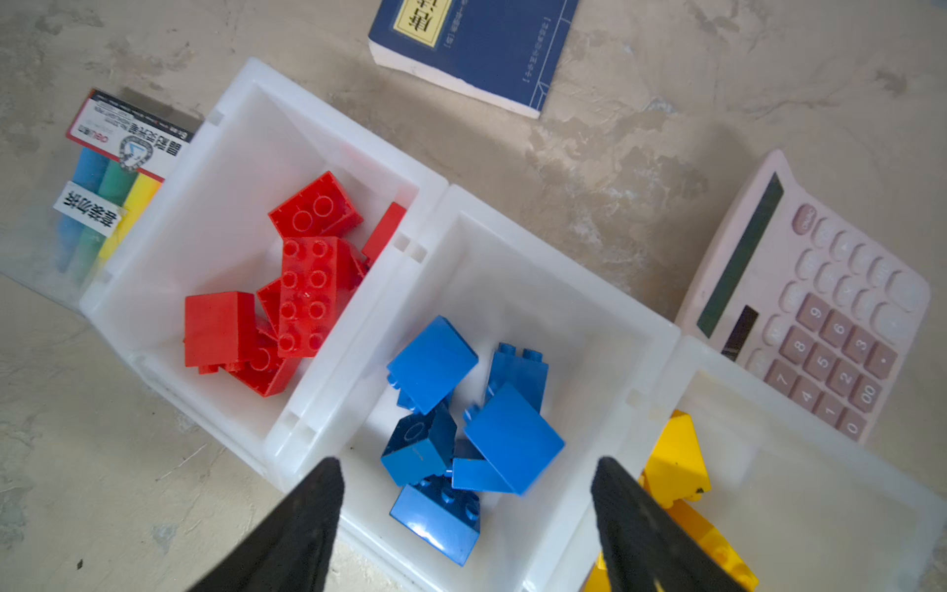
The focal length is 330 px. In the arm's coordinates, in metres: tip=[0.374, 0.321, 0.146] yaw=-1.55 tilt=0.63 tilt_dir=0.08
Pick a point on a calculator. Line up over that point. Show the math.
Calculator: at (804, 301)
Where the gripper would land: (471, 427)
Gap right in the picture: about 0.198 m
Gap up in the picture: about 0.060 m
Picture right, in the arm's axes = (cos(yaw), sin(yaw)) = (cos(-1.55), sin(-1.55)) = (0.021, -1.000)
Picture up, in the arm's axes = (-sin(yaw), cos(yaw)) = (1.000, 0.021)
Move = gap right * picture right + gap up * picture up = 0.198 * (0.021, -1.000) + 0.060 * (1.000, 0.021) = (0.064, -0.197) m
Target = tip + move = (0.374, 0.321) + (0.064, -0.197) = (0.438, 0.124) m
Length of the move = sqrt(0.064^2 + (-0.197)^2) = 0.207 m
Lined up to begin with (within 0.02 m)? 0.207 >= 0.02, so no
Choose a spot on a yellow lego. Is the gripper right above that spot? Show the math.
Yellow lego: at (675, 469)
Where the gripper would land: (471, 427)
Gap right in the picture: about 0.108 m
Gap up in the picture: about -0.025 m
Picture right, in the arm's axes = (cos(yaw), sin(yaw)) = (cos(-1.55), sin(-1.55)) = (0.021, -1.000)
Picture up, in the arm's axes = (-sin(yaw), cos(yaw)) = (1.000, 0.021)
Move = gap right * picture right + gap up * picture up = 0.108 * (0.021, -1.000) + (-0.025) * (1.000, 0.021) = (-0.023, -0.109) m
Target = tip + move = (0.374, 0.321) + (-0.023, -0.109) = (0.351, 0.212) m
Length of the move = sqrt((-0.023)^2 + (-0.109)^2) = 0.111 m
Lined up (within 0.02 m)? 0.111 >= 0.02, so no
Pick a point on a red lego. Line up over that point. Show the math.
Red lego: at (317, 212)
Where the gripper would land: (471, 427)
Gap right in the picture: about -0.099 m
Gap up in the picture: about 0.117 m
Picture right, in the arm's axes = (cos(yaw), sin(yaw)) = (cos(-1.55), sin(-1.55)) = (0.021, -1.000)
Picture up, in the arm's axes = (-sin(yaw), cos(yaw)) = (1.000, 0.021)
Move = gap right * picture right + gap up * picture up = -0.099 * (0.021, -1.000) + 0.117 * (1.000, 0.021) = (0.115, 0.101) m
Target = tip + move = (0.374, 0.321) + (0.115, 0.101) = (0.489, 0.422) m
Length of the move = sqrt(0.115^2 + 0.101^2) = 0.153 m
Lined up to begin with (within 0.02 m)? 0.153 >= 0.02, so no
